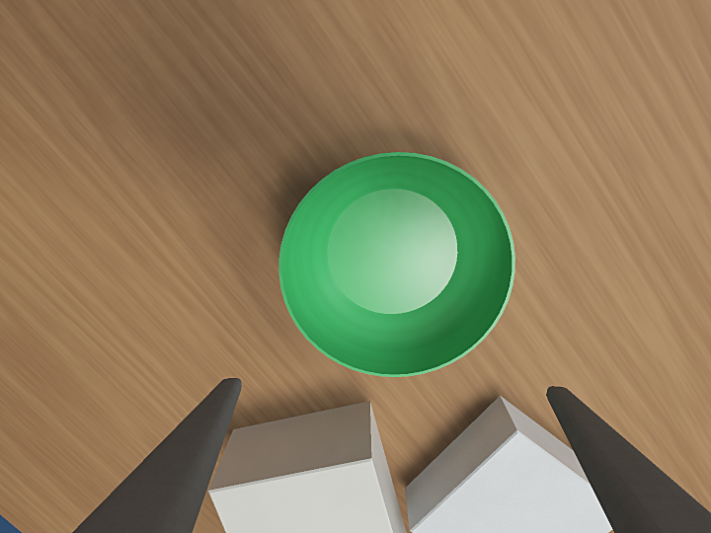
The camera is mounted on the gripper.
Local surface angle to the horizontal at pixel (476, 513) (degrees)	0
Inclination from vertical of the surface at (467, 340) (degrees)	9
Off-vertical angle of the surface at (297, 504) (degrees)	90
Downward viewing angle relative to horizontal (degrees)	73
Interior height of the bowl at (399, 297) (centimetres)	2.7
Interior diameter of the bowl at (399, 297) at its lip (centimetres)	9.0
